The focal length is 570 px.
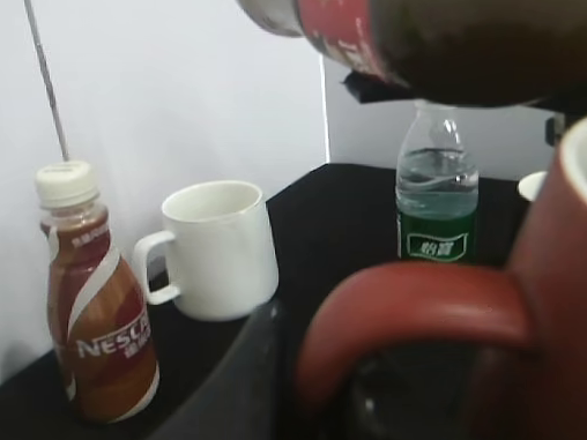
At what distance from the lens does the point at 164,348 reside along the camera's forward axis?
0.42 metres

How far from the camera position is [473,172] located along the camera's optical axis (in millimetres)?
421

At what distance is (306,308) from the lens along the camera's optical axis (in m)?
0.45

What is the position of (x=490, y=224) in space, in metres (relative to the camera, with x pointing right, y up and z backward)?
(0.192, -0.004, -0.558)

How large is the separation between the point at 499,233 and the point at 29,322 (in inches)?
16.10

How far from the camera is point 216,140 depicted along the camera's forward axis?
571mm

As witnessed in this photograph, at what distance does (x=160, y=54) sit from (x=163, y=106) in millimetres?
45

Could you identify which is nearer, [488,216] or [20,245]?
[20,245]

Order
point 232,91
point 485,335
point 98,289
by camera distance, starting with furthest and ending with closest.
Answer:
point 232,91, point 98,289, point 485,335

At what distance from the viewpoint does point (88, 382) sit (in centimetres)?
34.5

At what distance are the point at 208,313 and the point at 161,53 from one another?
22.8cm

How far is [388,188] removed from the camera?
2.164ft

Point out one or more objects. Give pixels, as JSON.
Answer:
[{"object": "cola", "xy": [465, 16]}]

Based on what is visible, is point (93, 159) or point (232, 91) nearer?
point (93, 159)

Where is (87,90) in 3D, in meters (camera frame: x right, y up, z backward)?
(-0.158, 0.099, -0.433)

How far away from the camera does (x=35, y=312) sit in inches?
16.62

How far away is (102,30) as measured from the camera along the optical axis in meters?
0.44

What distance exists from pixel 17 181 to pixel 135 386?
16.4 centimetres
